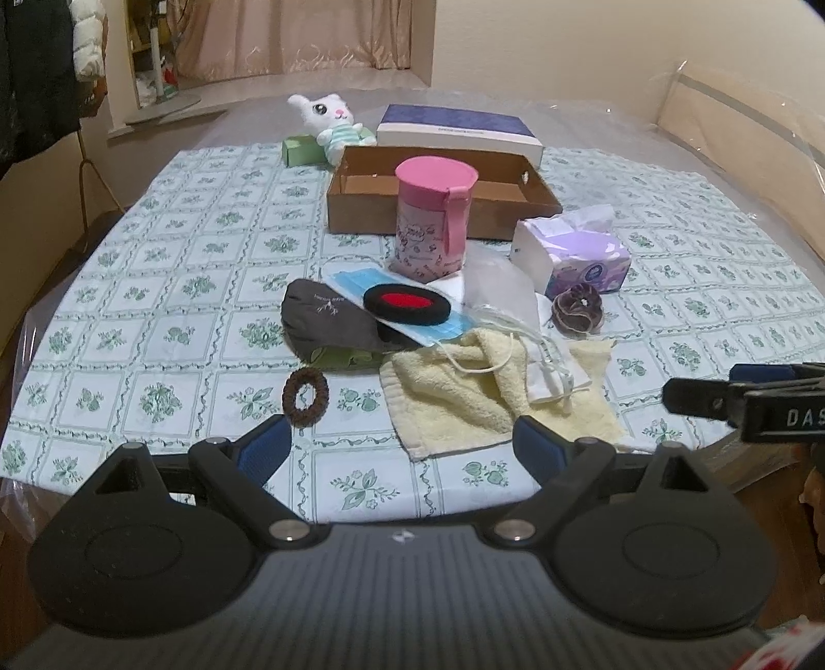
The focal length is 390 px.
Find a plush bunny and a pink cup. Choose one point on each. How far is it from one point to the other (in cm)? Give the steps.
Plush bunny: pixel (328, 117), depth ≈ 64.9 cm
Pink cup: pixel (433, 184), depth ≈ 38.0 cm
Offset across the image ≈ 30.8 cm
Depth offset = 64.9 - 38.0 = 26.9 cm
Distance = √(offset across the image² + depth offset²) = √(30.8² + 26.9²) = 40.9 cm
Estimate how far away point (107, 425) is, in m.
0.295
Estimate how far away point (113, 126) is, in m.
1.199
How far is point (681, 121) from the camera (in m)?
1.312
